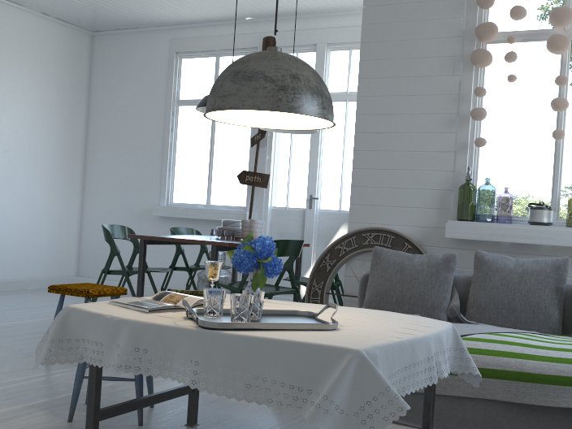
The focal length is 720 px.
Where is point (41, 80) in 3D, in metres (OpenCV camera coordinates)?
(-3.27, -1.79, 9.75)

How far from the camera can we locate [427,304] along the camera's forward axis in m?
4.87

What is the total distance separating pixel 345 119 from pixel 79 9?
376 centimetres

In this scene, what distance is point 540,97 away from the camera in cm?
531

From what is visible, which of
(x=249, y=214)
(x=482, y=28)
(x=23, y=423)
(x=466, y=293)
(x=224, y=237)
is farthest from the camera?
(x=224, y=237)

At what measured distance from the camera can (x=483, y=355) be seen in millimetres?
4002

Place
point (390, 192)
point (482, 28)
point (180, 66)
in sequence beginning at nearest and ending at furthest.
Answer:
1. point (482, 28)
2. point (390, 192)
3. point (180, 66)

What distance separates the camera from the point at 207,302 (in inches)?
116

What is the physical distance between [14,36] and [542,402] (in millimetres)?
8063

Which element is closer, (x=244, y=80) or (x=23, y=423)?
(x=244, y=80)

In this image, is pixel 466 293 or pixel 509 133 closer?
pixel 466 293

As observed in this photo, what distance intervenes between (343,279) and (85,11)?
481 centimetres

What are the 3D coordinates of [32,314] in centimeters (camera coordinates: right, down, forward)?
(-261, 104, 748)

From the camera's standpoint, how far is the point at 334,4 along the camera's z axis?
837cm

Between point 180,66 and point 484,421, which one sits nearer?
point 484,421

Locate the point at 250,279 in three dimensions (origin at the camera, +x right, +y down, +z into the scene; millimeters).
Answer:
(-157, 292, 3215)

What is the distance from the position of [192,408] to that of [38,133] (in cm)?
686

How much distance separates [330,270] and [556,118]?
6.85ft

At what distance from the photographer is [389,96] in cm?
581

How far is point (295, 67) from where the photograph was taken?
10.1ft

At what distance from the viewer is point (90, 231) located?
34.1 ft

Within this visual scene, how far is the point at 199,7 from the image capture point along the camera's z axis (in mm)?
8893

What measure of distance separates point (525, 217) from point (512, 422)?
75.8 inches
